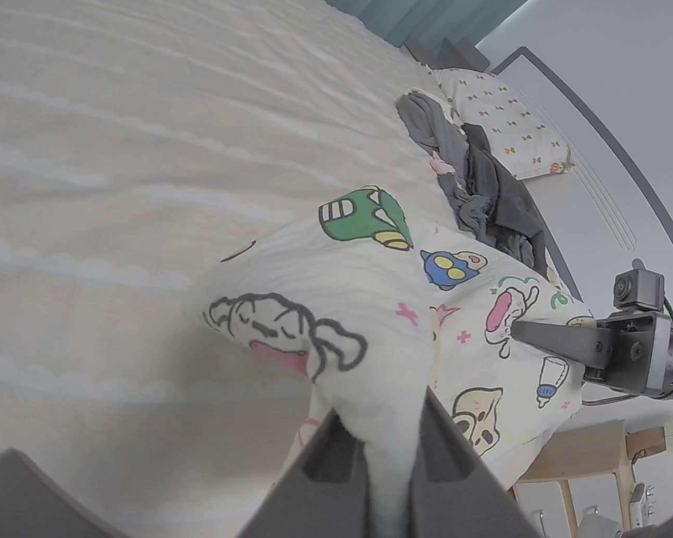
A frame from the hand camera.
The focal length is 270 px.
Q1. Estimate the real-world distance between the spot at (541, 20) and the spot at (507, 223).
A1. 1.455 metres

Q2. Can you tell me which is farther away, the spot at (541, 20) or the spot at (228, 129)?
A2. The spot at (541, 20)

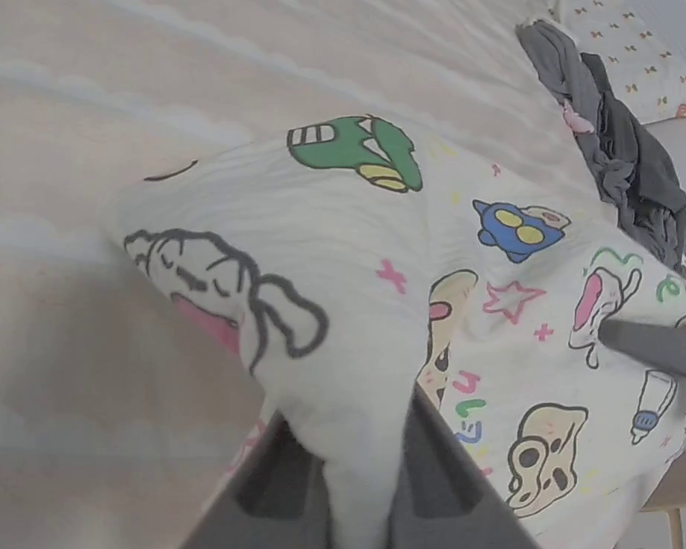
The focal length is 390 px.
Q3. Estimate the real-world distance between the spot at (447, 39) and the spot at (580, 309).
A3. 0.396 metres

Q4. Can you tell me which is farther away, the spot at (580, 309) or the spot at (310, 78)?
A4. The spot at (310, 78)

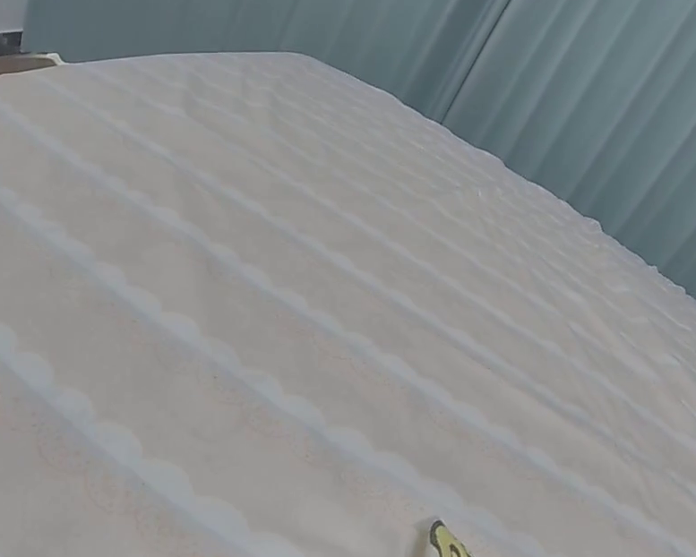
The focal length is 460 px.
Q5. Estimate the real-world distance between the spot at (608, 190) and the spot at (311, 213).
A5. 1.056 metres

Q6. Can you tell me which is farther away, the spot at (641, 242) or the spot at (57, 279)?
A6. The spot at (641, 242)

